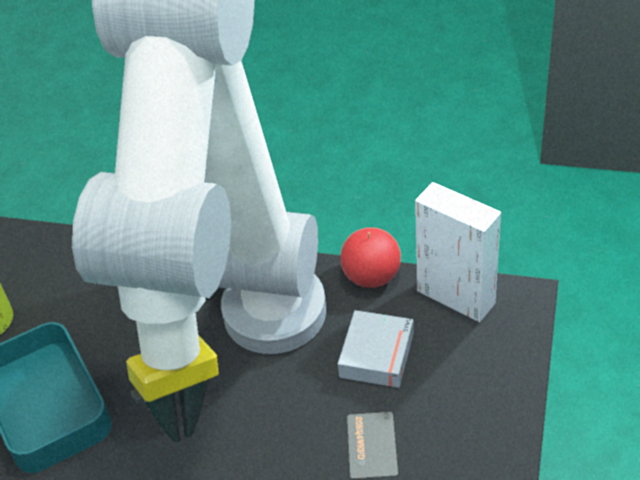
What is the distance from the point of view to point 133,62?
883 mm

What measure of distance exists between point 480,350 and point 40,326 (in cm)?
55.7

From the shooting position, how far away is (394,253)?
133.7 cm

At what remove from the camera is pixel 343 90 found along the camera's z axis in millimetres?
2728

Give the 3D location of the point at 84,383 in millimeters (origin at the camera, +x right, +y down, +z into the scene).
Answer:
(-295, 180, 1300)

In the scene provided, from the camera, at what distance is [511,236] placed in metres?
2.316

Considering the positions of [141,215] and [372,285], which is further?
[372,285]

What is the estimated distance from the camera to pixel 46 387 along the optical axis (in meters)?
1.301

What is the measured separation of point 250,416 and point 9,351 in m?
0.327

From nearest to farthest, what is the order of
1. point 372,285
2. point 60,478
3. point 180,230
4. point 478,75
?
point 180,230 → point 60,478 → point 372,285 → point 478,75

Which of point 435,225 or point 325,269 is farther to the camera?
point 325,269

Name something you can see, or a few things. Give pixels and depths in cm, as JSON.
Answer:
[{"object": "card", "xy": [372, 445], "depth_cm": 120.6}, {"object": "box", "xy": [376, 348], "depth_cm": 126.8}]

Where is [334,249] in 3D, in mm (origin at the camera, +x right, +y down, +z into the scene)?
(33, 21, 2333)

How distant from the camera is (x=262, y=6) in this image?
3032 mm

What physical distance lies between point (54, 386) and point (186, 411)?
34.2 centimetres

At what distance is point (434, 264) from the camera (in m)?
1.301

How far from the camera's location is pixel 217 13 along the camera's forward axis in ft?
2.773

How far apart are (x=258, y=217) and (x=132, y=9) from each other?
1.101ft
